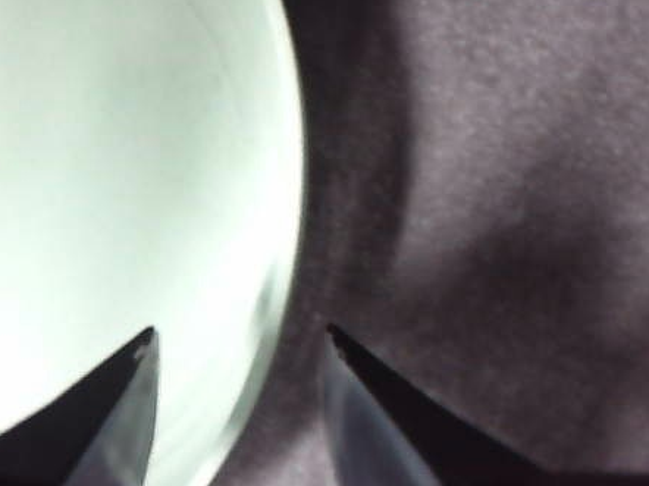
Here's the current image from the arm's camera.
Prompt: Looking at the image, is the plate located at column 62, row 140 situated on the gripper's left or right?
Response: left

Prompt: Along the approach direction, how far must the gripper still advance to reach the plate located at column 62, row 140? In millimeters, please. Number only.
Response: 85

